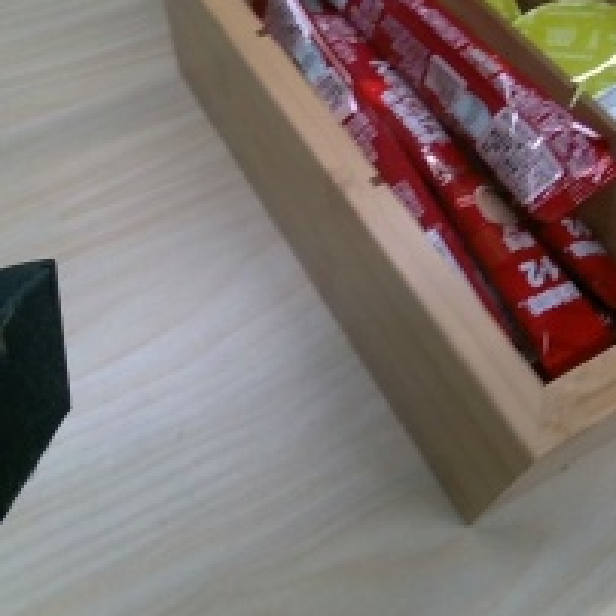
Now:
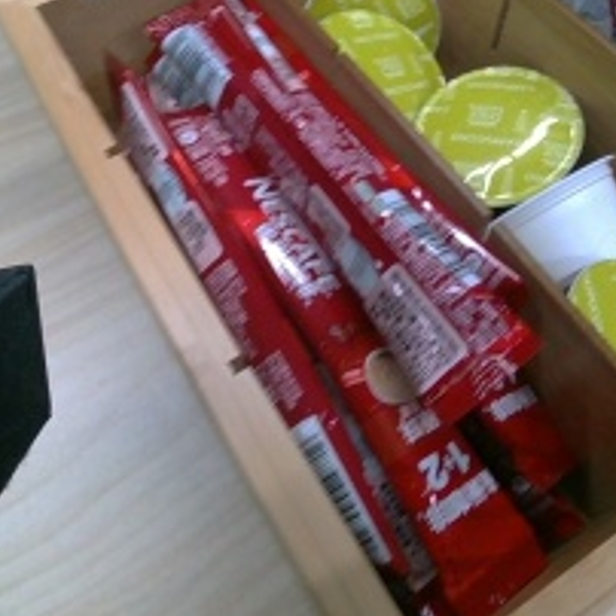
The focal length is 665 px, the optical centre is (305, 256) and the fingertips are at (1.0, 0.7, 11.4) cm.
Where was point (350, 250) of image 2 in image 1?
[465, 103]
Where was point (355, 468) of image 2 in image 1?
[468, 267]
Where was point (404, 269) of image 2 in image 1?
[512, 110]
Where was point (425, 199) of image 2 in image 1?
[519, 79]
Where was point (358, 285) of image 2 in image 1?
[471, 130]
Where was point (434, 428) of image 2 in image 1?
[530, 245]
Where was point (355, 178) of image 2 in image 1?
[470, 46]
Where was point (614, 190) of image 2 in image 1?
out of view
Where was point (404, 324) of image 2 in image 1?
[512, 152]
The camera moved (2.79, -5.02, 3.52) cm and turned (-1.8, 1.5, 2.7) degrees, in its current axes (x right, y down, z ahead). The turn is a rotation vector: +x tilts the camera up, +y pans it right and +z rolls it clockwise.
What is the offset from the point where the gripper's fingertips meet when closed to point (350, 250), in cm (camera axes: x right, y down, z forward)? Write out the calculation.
Same point in image 1: (465, 103)
Lens distortion: small
Without the rotation = (465, 103) rotated by (1.8, -1.5, -2.7) degrees = (440, 75)
Shift in y = 75 - 250 = -175 px
Pixels from centre = 75 - 256 = -181 px
Depth = (focal length * move down - pixels from centre * move ahead) / shift = (665 * (-5.02) - (-181) * 3.52) / (-175) = (-3338.3 - (-637.12)) / (-175) = -2701.18 / (-175) = 15.4 cm
Right of the camera = (x - centre x) * depth / focal length = (350 - 305) * 15.4 / 665 = 1.0 cm
Down from the camera = (y - centre y) * depth / focal length = (250 - 256) * 15.4 / 665 = -0.1 cm
From the fingertips = (right, down, depth) - fingertips = (1.0, -0.1, 15.4) - (1.0, 0.7, 11.4) = (0.0, -0.8, 4.0) cm
If I closed now, would that point be between the fingertips? no
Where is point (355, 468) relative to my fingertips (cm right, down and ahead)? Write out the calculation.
Same point in image 1: (468, 267)
Lens distortion: small
Without the rotation = (468, 267) rotated by (1.8, -1.5, -2.7) degrees = (450, 239)
Shift in y = 239 - 468 = -229 px
Pixels from centre = 239 - 256 = -17 px
Depth = (focal length * move down - pixels from centre * move ahead) / shift = (665 * (-5.02) - (-17) * 3.52) / (-229) = (-3338.3 - (-59.84)) / (-229) = -3278.46 / (-229) = 14.3 cm
Right of the camera = (x - centre x) * depth / focal length = (355 - 305) * 14.3 / 665 = 1.1 cm
Down from the camera = (y - centre y) * depth / focal length = (468 - 256) * 14.3 / 665 = 4.6 cm
From the fingertips = (right, down, depth) - fingertips = (1.1, 4.6, 14.3) - (1.0, 0.7, 11.4) = (0.1, 3.9, 2.9) cm
If I closed now, would that point be between the fingertips? no
